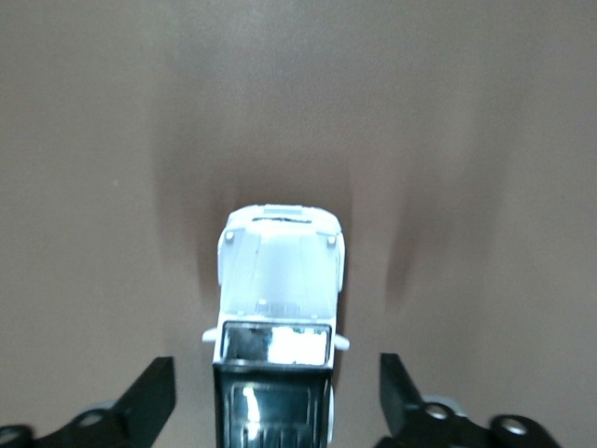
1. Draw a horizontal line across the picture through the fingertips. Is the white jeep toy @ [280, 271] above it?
yes
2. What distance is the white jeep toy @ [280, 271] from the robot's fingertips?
53 mm
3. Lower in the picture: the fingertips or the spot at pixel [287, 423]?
the spot at pixel [287, 423]
